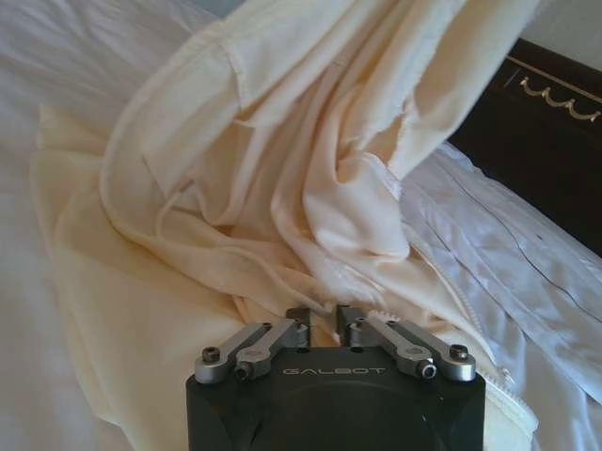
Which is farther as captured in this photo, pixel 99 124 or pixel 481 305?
pixel 481 305

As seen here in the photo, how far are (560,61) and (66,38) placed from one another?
1751 millimetres

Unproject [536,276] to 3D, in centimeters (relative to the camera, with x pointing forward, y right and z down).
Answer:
(62.7, 39.8, 7.9)

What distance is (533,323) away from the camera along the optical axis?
1.626ft

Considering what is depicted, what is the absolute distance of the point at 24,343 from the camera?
161 mm

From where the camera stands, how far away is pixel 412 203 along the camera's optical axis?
651 mm

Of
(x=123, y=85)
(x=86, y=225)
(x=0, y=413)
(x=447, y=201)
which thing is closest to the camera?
(x=0, y=413)

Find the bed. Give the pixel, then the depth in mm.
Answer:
(56, 84), 347 mm

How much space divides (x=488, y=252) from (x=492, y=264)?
0.034m

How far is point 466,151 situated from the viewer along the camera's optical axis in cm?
173.0

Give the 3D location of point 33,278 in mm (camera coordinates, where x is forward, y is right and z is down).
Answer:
(183, -135, 24)

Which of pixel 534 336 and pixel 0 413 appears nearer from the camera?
pixel 0 413

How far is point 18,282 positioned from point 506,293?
566 millimetres

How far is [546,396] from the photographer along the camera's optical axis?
0.373m

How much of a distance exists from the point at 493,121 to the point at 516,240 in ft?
3.847

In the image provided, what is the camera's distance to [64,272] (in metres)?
0.190

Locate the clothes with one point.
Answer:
(282,178)

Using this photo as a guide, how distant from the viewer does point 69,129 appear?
0.282 metres

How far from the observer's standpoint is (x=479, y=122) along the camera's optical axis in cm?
170.9
